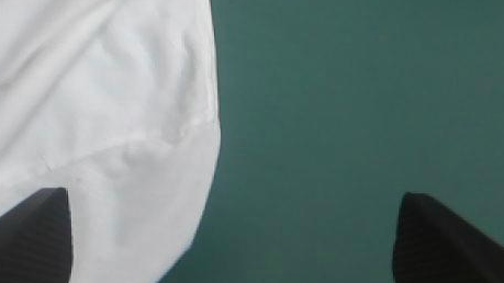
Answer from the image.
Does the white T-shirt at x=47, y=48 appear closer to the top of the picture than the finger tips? Yes.
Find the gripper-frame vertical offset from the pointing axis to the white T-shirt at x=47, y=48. Down 2.9 centimetres.
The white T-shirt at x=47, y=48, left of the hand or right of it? Left.
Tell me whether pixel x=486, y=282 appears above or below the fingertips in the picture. Below.
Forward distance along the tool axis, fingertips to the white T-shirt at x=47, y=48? ~23.6 centimetres.
